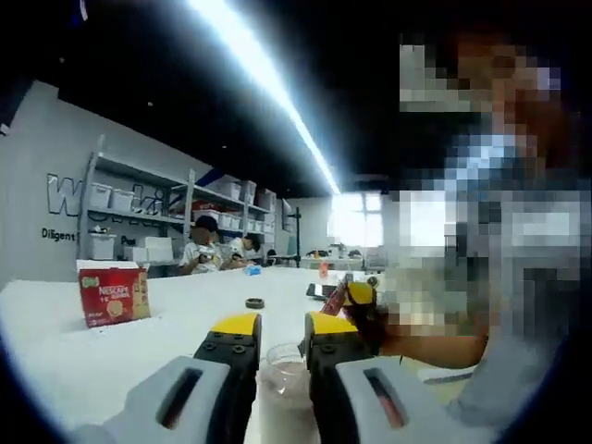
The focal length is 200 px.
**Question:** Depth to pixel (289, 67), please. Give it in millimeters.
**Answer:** 1560 mm.

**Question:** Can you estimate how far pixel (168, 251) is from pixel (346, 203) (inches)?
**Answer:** 167.9 in.

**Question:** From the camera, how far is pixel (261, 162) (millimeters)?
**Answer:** 3957 mm.

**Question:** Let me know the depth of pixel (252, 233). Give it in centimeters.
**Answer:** 449.6 cm.

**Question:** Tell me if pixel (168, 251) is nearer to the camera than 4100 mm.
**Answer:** Yes.

